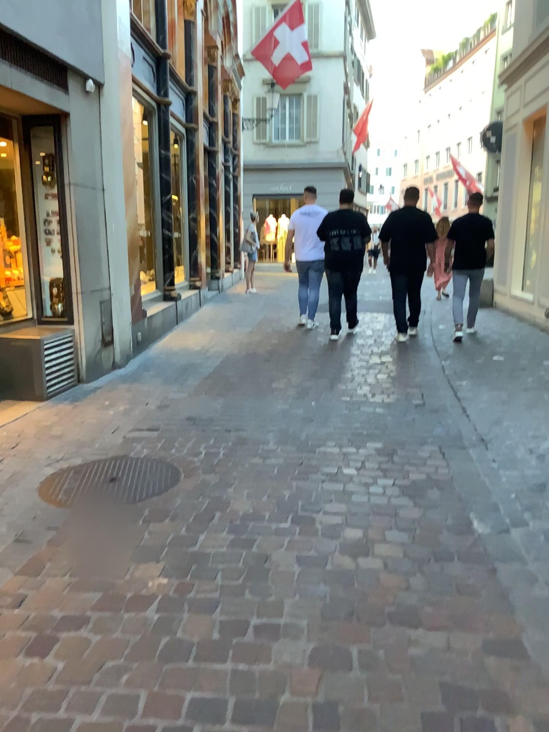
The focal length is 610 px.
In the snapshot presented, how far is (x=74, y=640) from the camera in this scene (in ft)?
6.18

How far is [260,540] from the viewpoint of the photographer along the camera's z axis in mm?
2477

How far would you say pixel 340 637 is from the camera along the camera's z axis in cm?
187

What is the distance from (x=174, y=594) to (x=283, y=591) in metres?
0.38

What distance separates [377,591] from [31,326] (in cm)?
384

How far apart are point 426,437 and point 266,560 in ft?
5.67

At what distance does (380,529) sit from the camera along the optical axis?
8.41ft

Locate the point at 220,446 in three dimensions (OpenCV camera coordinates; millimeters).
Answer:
(-316, 525, 3619)

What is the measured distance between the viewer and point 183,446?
3.64 meters

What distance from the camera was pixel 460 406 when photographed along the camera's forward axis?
4.37 meters

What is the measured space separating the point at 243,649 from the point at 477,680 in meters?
0.67

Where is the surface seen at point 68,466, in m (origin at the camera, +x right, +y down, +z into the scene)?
(-1.14, 0.60, 3.38)

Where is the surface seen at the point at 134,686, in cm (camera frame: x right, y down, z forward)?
(-38, 91, 168)

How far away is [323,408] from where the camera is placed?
4.32 m

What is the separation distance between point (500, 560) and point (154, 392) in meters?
3.14

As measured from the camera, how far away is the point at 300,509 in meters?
2.75

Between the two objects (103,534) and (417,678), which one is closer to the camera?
(417,678)

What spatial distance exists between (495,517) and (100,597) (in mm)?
1682

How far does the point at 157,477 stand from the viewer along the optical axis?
318 cm
